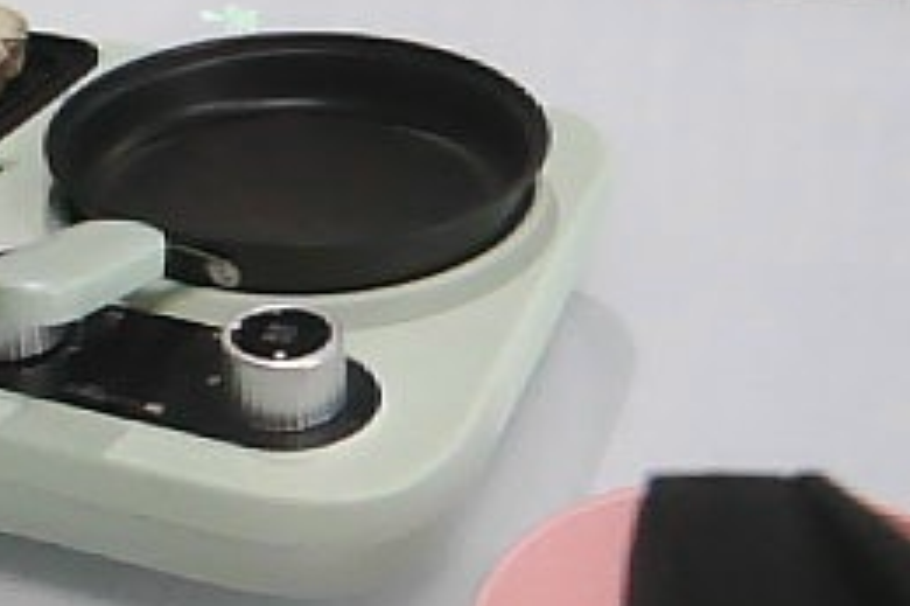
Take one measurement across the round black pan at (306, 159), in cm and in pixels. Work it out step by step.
True size ≈ 15.6 cm
Edges: (50, 162), (540, 162)
Size in the image = 540 - 50 = 490 px
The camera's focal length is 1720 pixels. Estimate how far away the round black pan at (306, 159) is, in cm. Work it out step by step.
Depth = focal length × true size / size in the image = 1720 × 15.6 / 490 = 54.8 cm
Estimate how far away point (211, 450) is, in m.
0.430
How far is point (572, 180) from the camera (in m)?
0.561
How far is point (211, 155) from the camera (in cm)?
59.3
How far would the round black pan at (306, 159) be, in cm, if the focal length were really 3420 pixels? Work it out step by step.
Depth = focal length × true size / size in the image = 3420 × 15.6 / 490 = 108.9 cm
